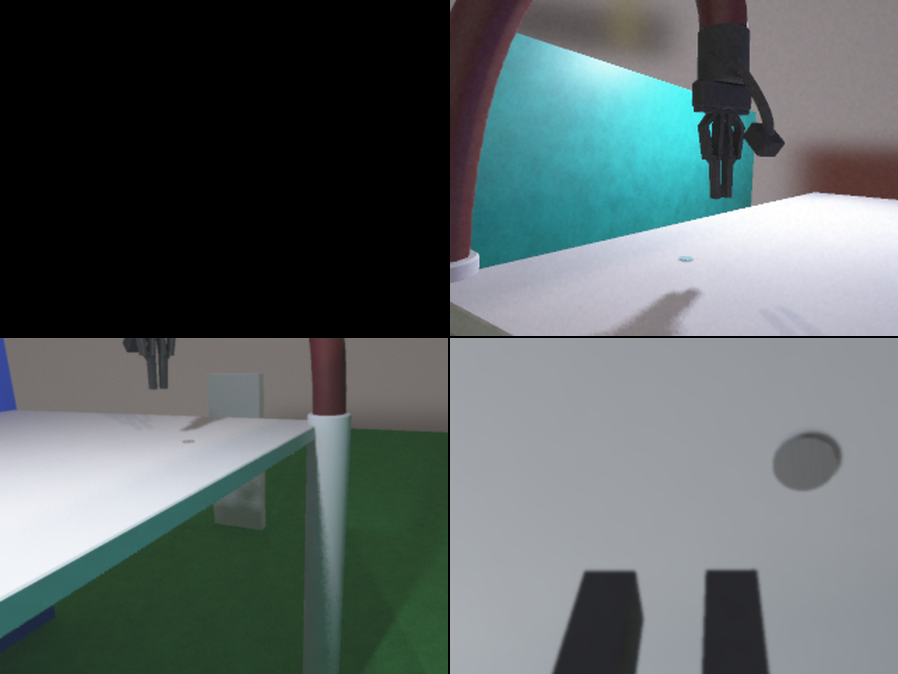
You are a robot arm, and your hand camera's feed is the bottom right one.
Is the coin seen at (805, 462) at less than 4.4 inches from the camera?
No
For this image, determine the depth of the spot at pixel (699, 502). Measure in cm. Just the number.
21.3
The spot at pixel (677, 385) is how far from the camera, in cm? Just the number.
18.5
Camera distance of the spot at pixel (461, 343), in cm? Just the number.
18.6
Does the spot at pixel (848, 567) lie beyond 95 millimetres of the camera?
Yes
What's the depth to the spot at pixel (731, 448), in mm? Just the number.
197
